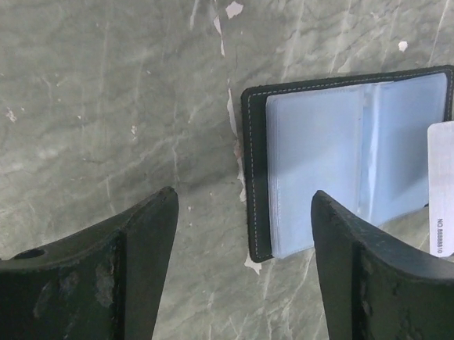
Input: If you stood beside the camera facing the same way as the lens, which side is the wallet on, left or right?
Output: right
Input: Want the wallet closer to the image centre? Push it from which side, right or left?
Output: right
